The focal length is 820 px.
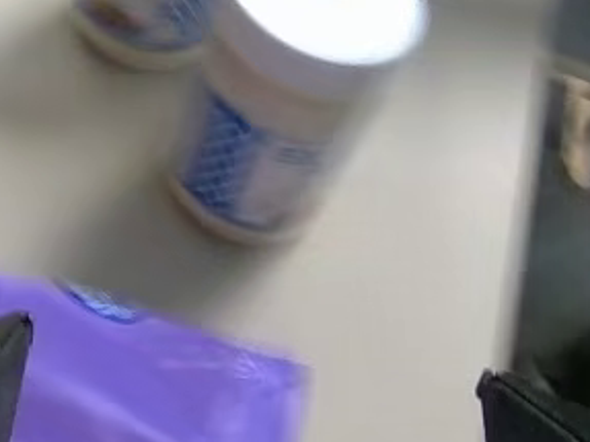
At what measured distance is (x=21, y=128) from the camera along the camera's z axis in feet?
0.998

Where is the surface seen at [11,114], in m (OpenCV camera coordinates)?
(-0.109, -0.041, 0.307)

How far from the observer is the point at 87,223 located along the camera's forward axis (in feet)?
0.947

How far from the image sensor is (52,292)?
20.3 centimetres

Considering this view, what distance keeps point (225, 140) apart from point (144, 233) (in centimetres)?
5.2

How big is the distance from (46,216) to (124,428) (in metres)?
0.124

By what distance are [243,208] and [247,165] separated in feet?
0.070

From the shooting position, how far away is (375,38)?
24.2 centimetres

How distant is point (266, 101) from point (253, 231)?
61mm

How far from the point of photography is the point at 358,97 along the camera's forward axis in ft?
0.812

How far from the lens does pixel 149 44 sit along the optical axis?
1.069ft

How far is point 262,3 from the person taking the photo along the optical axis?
23.7cm

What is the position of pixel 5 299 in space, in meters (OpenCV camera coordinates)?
(-0.072, 0.019, 0.196)

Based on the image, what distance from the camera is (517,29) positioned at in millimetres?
417

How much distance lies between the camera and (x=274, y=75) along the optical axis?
0.790 feet

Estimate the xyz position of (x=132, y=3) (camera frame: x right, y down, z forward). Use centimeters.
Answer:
(-6.2, -8.2, 31.0)
